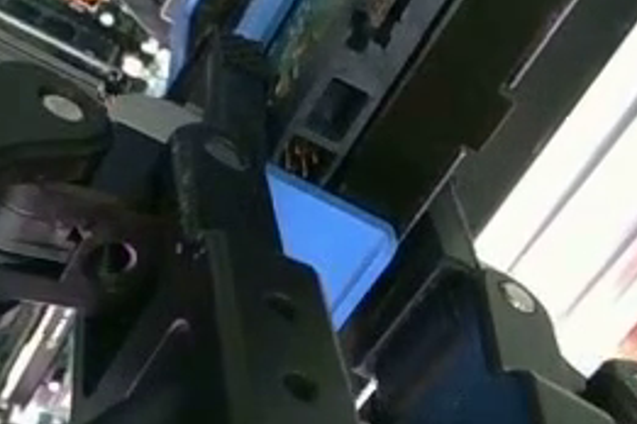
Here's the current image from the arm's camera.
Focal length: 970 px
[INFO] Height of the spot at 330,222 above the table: 28.7 centimetres
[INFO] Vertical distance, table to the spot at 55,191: 30.3 centimetres
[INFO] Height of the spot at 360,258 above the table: 28.7 centimetres
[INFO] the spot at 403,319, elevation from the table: 28.7 centimetres
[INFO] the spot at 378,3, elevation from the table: 27.4 centimetres
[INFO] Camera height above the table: 39.7 centimetres
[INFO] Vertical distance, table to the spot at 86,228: 30.2 centimetres
